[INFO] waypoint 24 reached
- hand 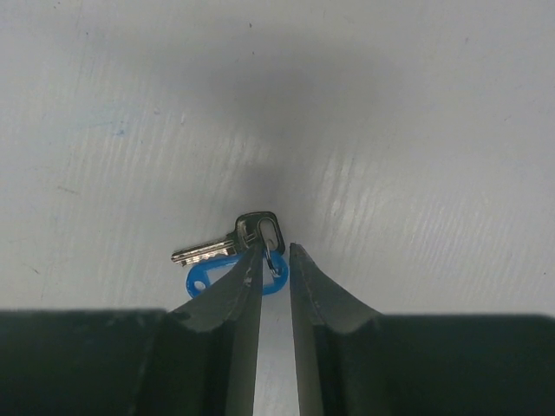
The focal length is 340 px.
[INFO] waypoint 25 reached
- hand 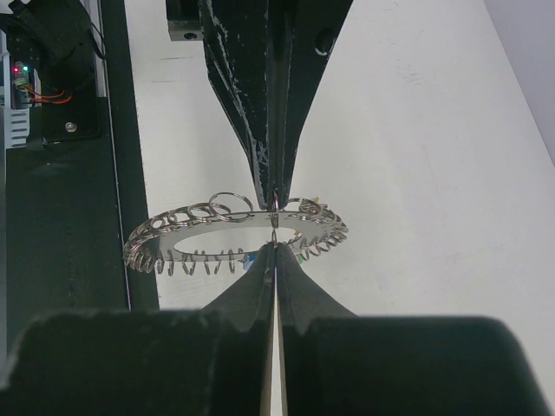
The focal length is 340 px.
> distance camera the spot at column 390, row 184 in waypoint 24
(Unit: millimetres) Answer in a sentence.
The spot at column 390, row 184 in waypoint 24 sits 154 mm from the camera.
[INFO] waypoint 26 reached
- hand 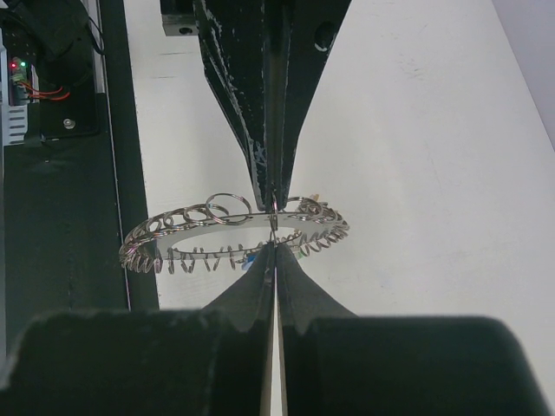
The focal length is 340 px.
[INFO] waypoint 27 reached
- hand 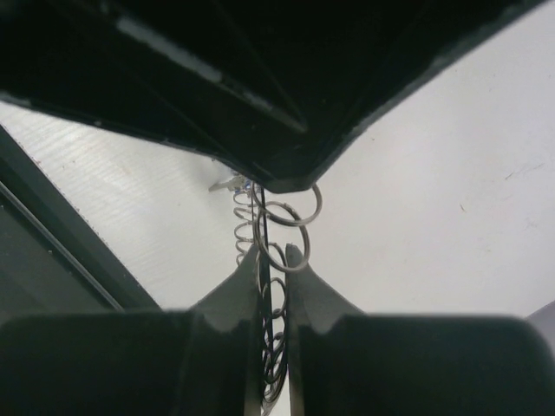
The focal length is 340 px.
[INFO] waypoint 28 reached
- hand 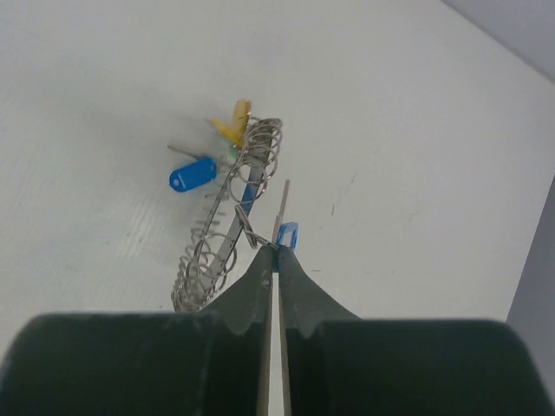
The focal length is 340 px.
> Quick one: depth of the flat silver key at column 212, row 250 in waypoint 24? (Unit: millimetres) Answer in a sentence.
Relative to the camera, the flat silver key at column 212, row 250 in waypoint 24 sits at a depth of 158 mm.
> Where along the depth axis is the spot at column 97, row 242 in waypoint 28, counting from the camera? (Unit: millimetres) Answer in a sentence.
Seen from the camera, the spot at column 97, row 242 in waypoint 28 lies at a depth of 304 mm.
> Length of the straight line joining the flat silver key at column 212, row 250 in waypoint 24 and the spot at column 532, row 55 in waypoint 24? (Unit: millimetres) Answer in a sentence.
Measured in 3D, the distance from the flat silver key at column 212, row 250 in waypoint 24 to the spot at column 532, row 55 in waypoint 24 is 165 mm.
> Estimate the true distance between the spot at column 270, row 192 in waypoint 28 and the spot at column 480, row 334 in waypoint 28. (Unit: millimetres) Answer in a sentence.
In the real scene, the spot at column 270, row 192 in waypoint 28 and the spot at column 480, row 334 in waypoint 28 are separated by 320 mm, point to point.
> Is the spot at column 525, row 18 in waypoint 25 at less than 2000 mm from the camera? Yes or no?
Yes
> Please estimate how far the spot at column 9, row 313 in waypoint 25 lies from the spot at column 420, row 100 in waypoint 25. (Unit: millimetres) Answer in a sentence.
The spot at column 9, row 313 in waypoint 25 and the spot at column 420, row 100 in waypoint 25 are 667 mm apart.
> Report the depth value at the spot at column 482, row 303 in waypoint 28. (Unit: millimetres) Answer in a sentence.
The depth of the spot at column 482, row 303 in waypoint 28 is 436 mm.
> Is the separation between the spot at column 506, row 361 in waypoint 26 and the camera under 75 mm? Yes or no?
Yes
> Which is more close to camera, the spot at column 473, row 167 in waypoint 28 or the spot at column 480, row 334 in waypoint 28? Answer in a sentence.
Weighing the spot at column 473, row 167 in waypoint 28 against the spot at column 480, row 334 in waypoint 28 for camera distance, the nearer is the spot at column 480, row 334 in waypoint 28.
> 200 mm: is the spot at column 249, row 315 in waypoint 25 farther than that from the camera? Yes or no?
No
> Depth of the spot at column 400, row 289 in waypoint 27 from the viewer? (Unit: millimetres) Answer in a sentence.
Measured from the camera, the spot at column 400, row 289 in waypoint 27 is 422 mm away.
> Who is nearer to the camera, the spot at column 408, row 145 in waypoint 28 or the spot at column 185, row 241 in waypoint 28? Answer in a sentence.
Looking at the spot at column 408, row 145 in waypoint 28 and the spot at column 185, row 241 in waypoint 28, the camera sits closer to the spot at column 185, row 241 in waypoint 28.
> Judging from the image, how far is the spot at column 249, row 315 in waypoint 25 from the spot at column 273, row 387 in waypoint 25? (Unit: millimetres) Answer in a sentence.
The Euclidean distance from the spot at column 249, row 315 in waypoint 25 to the spot at column 273, row 387 in waypoint 25 measures 41 mm.
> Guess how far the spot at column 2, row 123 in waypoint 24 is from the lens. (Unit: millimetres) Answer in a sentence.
The spot at column 2, row 123 in waypoint 24 sits 148 mm from the camera.
